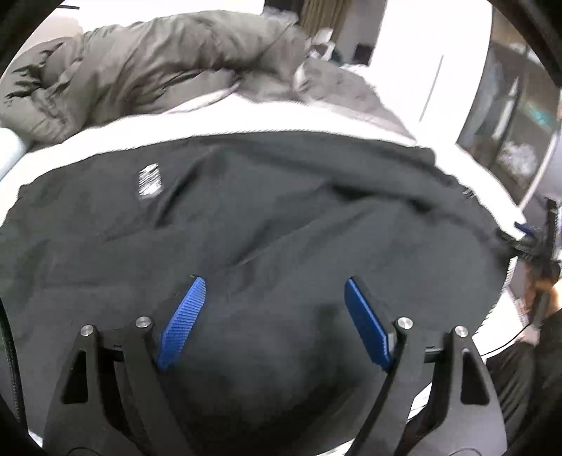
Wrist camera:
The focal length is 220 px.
| depth reading for the spot at pixel column 227, row 367 (inches) | 4 |
| estimated 3D distance, the spot at pixel column 269, row 315 to the spot at pixel column 259, row 154 (inches) | 9 |
| depth of the spot at pixel column 308, row 263 (inches) | 7 |
| the spot at pixel column 115, row 213 → the spot at pixel column 416, row 81 length (inches) | 107 |
| range the spot at pixel column 227, row 367 to the spot at pixel column 135, row 324 (inches) | 3 |
| the spot at pixel column 135, row 324 vs the spot at pixel column 259, row 154 closest | spot at pixel column 135, row 324 |
| closest to lens, the spot at pixel column 115, row 213 or the spot at pixel column 269, row 315 | spot at pixel column 269, row 315 |
| camera depth of the spot at pixel column 416, row 81 (inches) | 63 |
